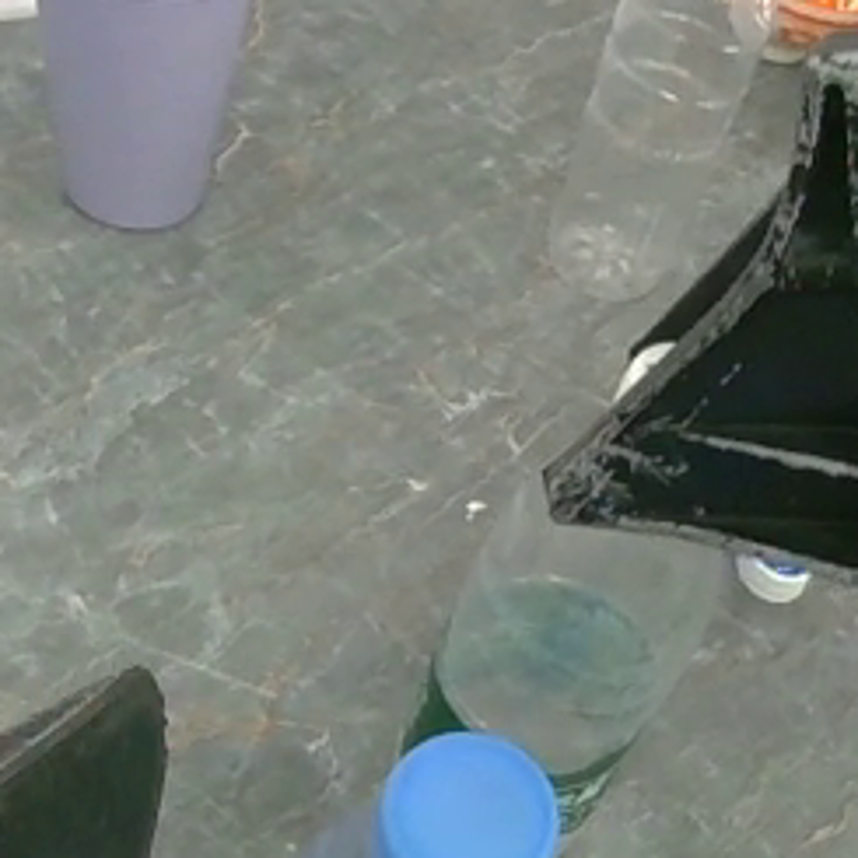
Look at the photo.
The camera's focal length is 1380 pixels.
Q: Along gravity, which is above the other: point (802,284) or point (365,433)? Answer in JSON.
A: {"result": "point (802,284)"}
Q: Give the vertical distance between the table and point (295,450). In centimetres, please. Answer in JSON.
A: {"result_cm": 0.0}
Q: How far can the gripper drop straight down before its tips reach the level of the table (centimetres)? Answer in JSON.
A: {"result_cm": 31.1}
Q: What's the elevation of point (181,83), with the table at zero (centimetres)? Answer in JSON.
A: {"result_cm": 8.6}
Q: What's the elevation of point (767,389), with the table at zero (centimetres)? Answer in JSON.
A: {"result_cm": 25.9}
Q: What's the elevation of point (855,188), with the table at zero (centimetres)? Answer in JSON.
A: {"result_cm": 30.9}
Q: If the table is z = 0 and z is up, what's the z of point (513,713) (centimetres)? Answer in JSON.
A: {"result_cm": 12.3}
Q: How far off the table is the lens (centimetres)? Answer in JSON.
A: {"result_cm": 43.6}
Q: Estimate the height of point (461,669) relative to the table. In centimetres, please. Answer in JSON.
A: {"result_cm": 12.0}
